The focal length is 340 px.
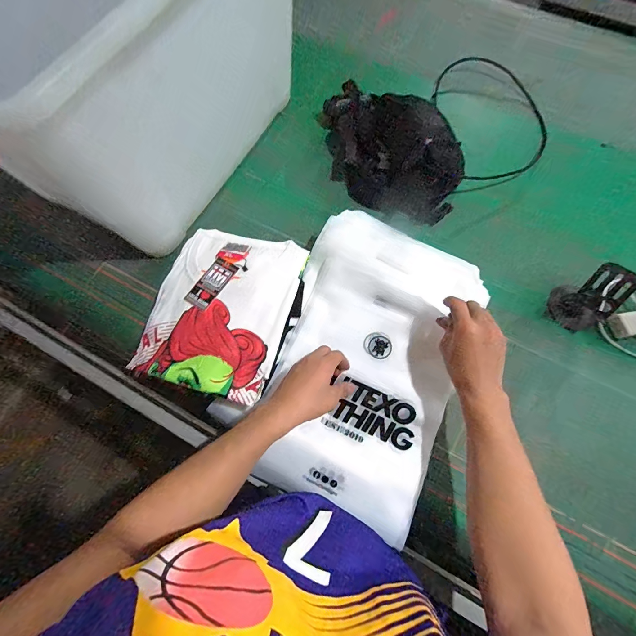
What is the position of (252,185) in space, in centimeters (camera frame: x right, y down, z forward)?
(-13.6, -27.3, 69.4)

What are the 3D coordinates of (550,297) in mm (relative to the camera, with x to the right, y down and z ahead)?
(417, -37, 603)

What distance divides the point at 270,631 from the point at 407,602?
13.0 centimetres

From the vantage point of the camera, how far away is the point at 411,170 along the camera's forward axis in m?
0.666

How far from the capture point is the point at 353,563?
35.0 cm

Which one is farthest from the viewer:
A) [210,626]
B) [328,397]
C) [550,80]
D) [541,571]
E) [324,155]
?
[550,80]

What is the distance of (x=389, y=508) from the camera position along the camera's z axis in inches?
18.18

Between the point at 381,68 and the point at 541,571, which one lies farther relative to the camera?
the point at 381,68

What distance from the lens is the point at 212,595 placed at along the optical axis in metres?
0.235

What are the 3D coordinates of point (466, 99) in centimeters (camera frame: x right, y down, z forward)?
(33.5, -49.4, 76.0)

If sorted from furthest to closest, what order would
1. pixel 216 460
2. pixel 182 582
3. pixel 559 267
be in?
pixel 559 267 > pixel 216 460 > pixel 182 582

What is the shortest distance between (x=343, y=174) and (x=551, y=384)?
54.4 centimetres

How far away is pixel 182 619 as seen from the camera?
20.9 cm

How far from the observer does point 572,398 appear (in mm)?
518

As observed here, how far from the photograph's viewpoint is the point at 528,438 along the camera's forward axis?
535mm

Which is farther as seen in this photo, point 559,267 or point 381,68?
point 381,68

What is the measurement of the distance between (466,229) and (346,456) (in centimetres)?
47.7

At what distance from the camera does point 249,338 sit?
1.641 feet

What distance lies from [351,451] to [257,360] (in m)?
0.192

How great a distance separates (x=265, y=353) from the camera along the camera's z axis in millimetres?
496

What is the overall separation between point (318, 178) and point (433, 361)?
445 millimetres

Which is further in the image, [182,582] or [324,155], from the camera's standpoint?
[324,155]

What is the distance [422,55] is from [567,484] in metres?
0.954
